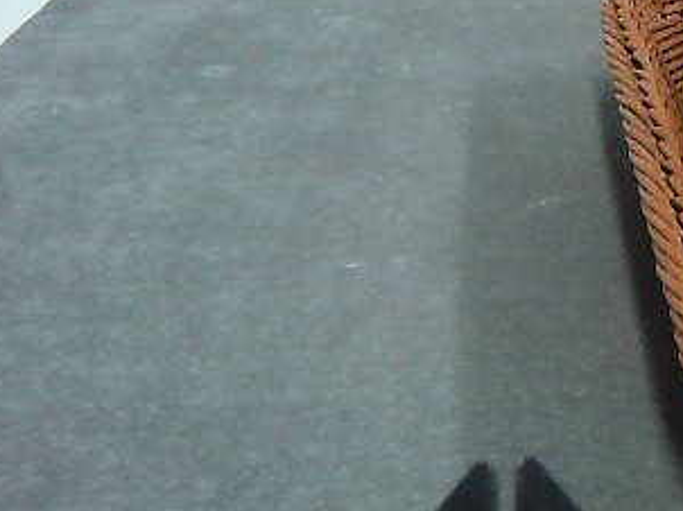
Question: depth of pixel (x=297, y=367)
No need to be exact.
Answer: 13in

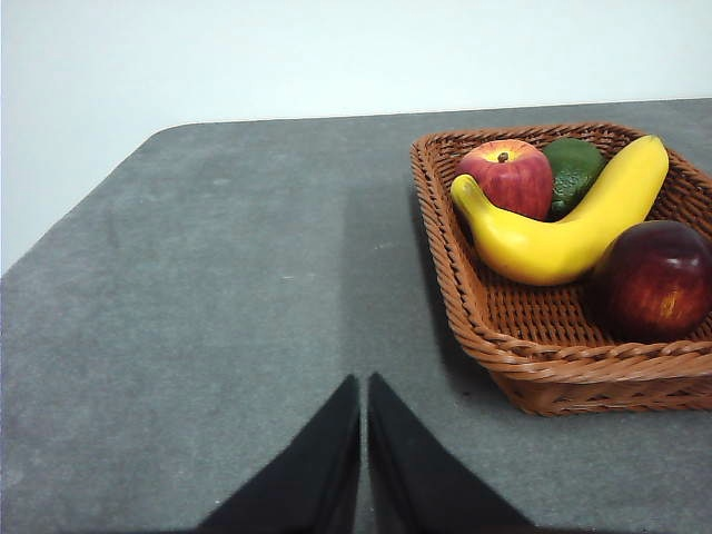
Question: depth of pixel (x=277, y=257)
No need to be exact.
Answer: 16in

